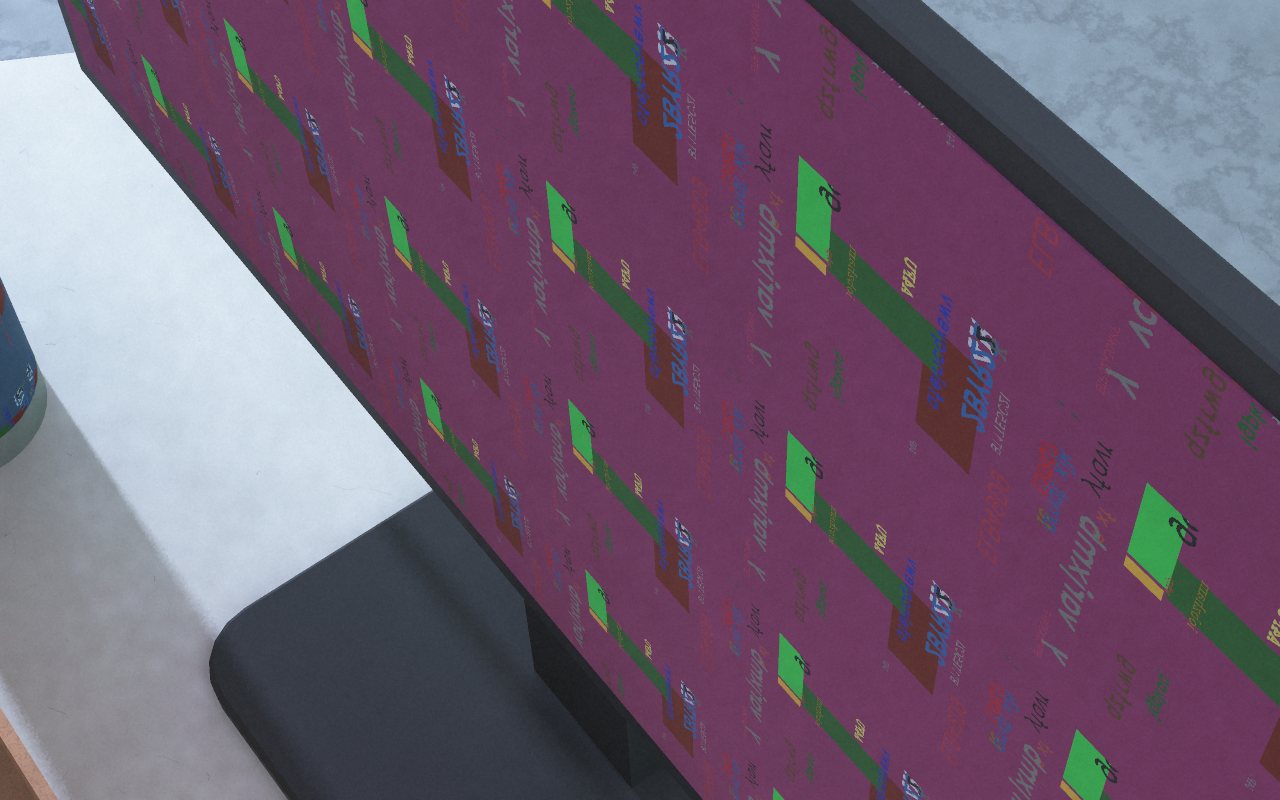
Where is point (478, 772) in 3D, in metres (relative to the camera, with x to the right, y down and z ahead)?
(-0.053, 0.122, 0.737)

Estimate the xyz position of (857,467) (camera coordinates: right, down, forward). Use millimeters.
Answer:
(40, 12, 414)

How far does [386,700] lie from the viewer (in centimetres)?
75.4

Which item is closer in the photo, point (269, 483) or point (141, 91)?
point (141, 91)

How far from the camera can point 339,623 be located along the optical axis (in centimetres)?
77.1

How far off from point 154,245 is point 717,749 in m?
0.39

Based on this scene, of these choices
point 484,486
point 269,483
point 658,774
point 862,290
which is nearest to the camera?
point 862,290

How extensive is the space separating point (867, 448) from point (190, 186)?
1.345 feet

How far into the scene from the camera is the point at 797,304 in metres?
0.40

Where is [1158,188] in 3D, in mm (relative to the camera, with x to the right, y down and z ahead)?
(387, -158, 1673)

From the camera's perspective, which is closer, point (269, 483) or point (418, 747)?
point (418, 747)

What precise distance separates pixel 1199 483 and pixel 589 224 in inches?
7.01

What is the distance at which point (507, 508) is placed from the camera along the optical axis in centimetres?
63.6

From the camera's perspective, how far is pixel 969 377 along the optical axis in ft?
1.17

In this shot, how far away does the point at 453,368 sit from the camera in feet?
1.99

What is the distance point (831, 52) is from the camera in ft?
1.11

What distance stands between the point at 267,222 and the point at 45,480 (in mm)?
183

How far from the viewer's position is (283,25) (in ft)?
1.87

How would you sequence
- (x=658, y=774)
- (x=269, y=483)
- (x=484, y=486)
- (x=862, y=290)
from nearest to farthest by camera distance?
(x=862, y=290) → (x=484, y=486) → (x=658, y=774) → (x=269, y=483)

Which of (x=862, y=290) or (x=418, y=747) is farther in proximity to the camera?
(x=418, y=747)

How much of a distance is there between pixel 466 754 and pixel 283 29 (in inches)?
10.77

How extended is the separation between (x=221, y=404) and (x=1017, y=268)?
21.76 inches

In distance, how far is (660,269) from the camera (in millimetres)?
443
